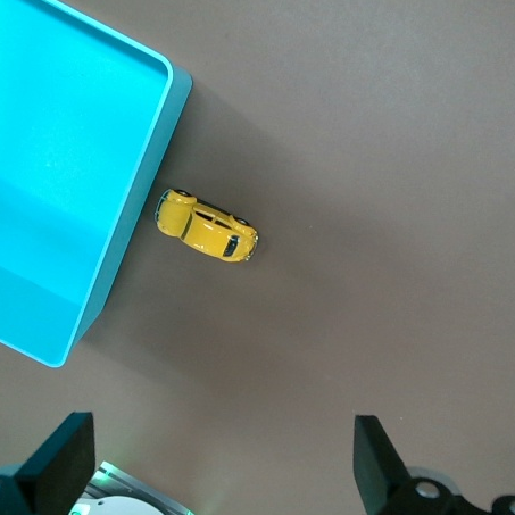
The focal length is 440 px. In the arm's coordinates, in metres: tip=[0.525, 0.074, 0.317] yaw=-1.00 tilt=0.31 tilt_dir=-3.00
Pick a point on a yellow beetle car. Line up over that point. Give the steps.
Yellow beetle car: at (202, 226)
Where the gripper would land: (284, 204)
Offset right in the image ≈ -0.080 m
Offset up in the image ≈ -0.015 m
Image right, in the arm's axes = (cos(yaw), sin(yaw)) = (cos(-1.00), sin(-1.00)) = (0.540, -0.841)
Image up, in the arm's axes = (-sin(yaw), cos(yaw)) = (0.841, 0.540)
Move = offset right · image right + offset up · image up = -0.080 · (0.540, -0.841) + (-0.015) · (0.841, 0.540) = (-0.056, 0.059) m
Goal = tip + move = (0.525, 0.074) + (-0.056, 0.059) = (0.469, 0.133) m
Distance to move = √((-0.056)² + 0.059²) = 0.081 m
Lined up before the move (within 0.02 m)? 0.081 ≥ 0.02, so no
